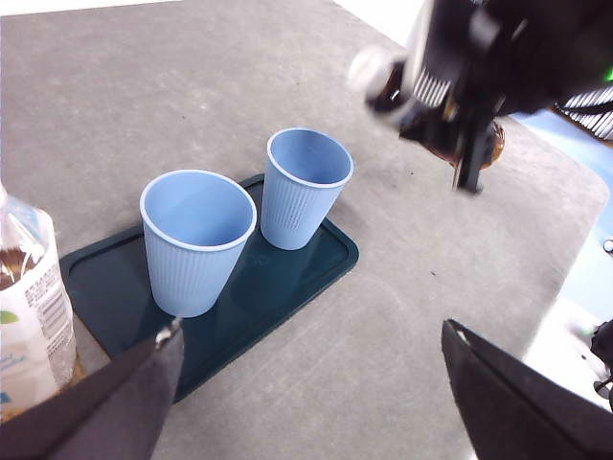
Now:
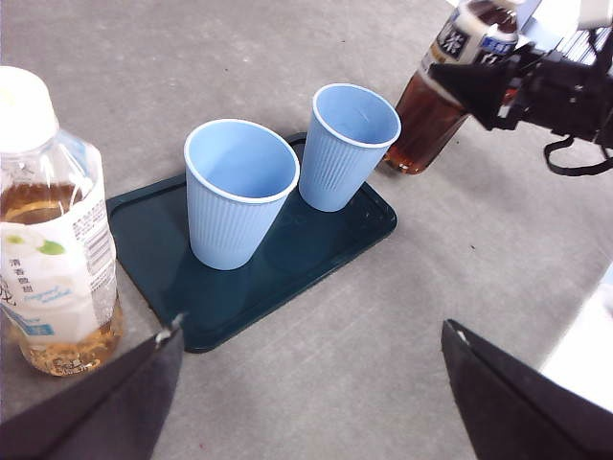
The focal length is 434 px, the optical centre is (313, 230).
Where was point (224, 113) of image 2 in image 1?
[183, 160]
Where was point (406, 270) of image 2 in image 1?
[371, 302]
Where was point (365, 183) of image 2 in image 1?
[325, 219]
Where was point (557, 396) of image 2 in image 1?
on the gripper
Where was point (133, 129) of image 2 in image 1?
[91, 182]
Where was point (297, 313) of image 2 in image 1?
[265, 355]
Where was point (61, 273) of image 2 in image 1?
[15, 340]
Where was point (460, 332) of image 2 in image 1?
on the gripper
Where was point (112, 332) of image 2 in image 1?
hidden
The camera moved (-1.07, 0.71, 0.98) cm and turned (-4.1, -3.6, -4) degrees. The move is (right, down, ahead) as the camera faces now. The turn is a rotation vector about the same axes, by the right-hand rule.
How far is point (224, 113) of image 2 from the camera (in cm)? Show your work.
Same point in image 1: (183, 160)
Lens distortion: small
Corrected for the turn = (183, 160) rotated by (4.1, 3.6, 4) degrees = (217, 121)
Shift in y = 121 − 113 = 8 px, too small to triangulate
Depth ≈ 51.1 cm
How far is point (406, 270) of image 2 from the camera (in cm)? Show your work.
Same point in image 1: (371, 302)
Lens distortion: small
Corrected for the turn = (371, 302) rotated by (4.1, 3.6, 4) degrees = (394, 276)
Shift in x = 394 − 406 = -12 px
Pixels from centre = 394 − 313 = 81 px
Depth = (focal length × move right − pixels from centre × move ahead) / shift = (434 × (-1.07) − 81 × 0.98) / (-12) = (-464.38 − 79.38) / (-12) = -543.76 / (-12) = 45.3 cm
